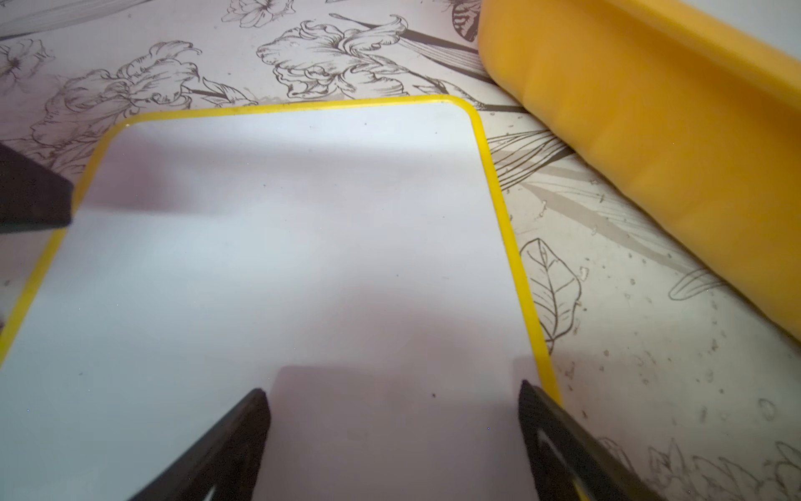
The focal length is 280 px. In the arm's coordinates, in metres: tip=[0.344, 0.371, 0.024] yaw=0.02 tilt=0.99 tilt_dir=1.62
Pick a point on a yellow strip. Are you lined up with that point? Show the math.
Yellow strip: pixel (293, 107)
Spot straight below the gripper: (396, 407)
Error right in the image ≈ -0.063 m
Error up in the image ≈ 0.152 m
Image right, in the arm's axes = (cos(yaw), sin(yaw)) = (cos(0.02), sin(0.02)) = (1.000, 0.020)
Image up, in the arm's axes = (-sin(yaw), cos(yaw)) = (-0.020, 1.000)
Move = error right × image right + error up × image up = -0.063 × (1.000, 0.020) + 0.152 × (-0.020, 1.000) = (-0.066, 0.151) m
New position = tip + move = (0.344, 0.371) + (-0.066, 0.151) = (0.278, 0.522) m
Length of the move = √((-0.066)² + 0.151²) = 0.165 m
Lined up (within 0.02 m)? 0.165 ≥ 0.02, so no
